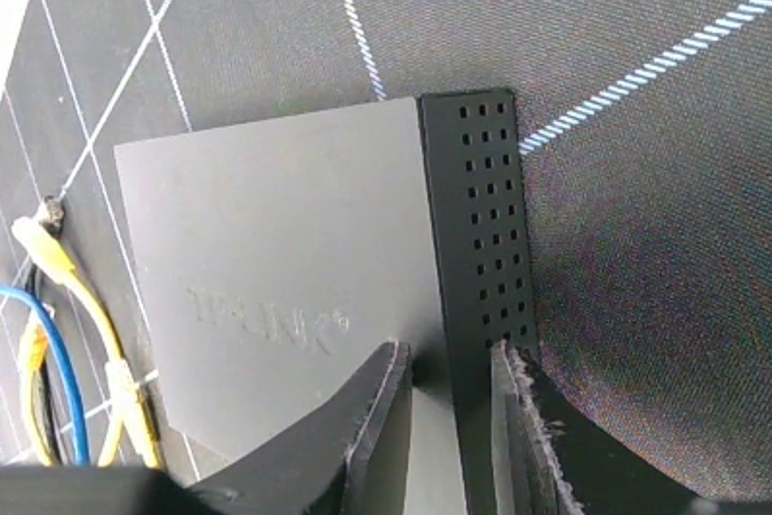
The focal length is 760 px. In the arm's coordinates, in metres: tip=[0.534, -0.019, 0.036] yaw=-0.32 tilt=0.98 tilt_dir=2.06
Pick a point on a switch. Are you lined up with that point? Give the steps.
Switch: pixel (298, 204)
Going straight down, the gripper lands at: (451, 361)
Offset right in the picture ~ -0.045 m
Offset up in the picture ~ 0.026 m
Picture right, in the arm's axes = (cos(yaw), sin(yaw)) = (cos(-0.32), sin(-0.32)) = (0.949, -0.315)
Picture up, in the arm's axes = (-sin(yaw), cos(yaw)) = (0.315, 0.949)
Move = offset right * picture right + offset up * picture up = -0.045 * (0.949, -0.315) + 0.026 * (0.315, 0.949) = (-0.035, 0.039) m
Target = tip + move = (0.534, -0.019) + (-0.035, 0.039) = (0.499, 0.020) m
Distance to move = sqrt((-0.035)**2 + 0.039**2) = 0.052 m
Lined up (within 0.02 m)? 0.052 >= 0.02, so no
